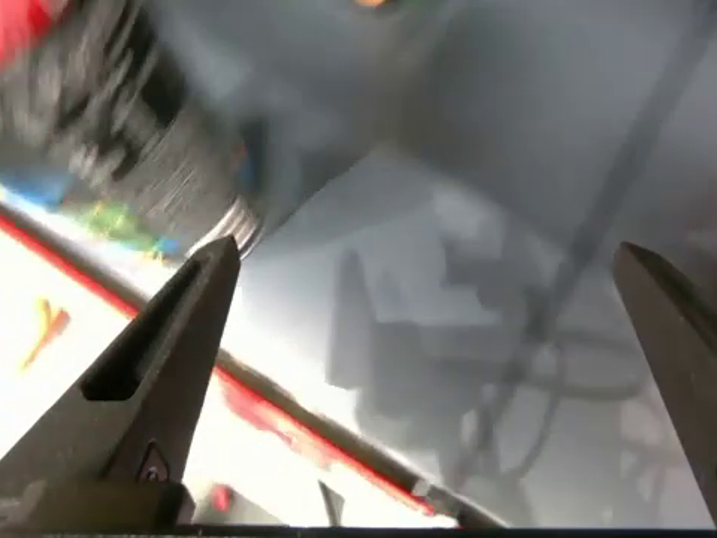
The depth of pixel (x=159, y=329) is 9.2 cm.
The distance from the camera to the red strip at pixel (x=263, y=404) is 22.2 cm.
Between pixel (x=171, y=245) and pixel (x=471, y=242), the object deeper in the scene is pixel (x=471, y=242).
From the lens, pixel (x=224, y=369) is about 22.7 cm away.
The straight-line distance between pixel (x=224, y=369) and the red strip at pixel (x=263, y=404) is 2.4 cm.
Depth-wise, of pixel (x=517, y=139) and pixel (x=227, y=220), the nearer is pixel (x=227, y=220).
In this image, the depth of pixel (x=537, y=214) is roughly 22.7 cm.
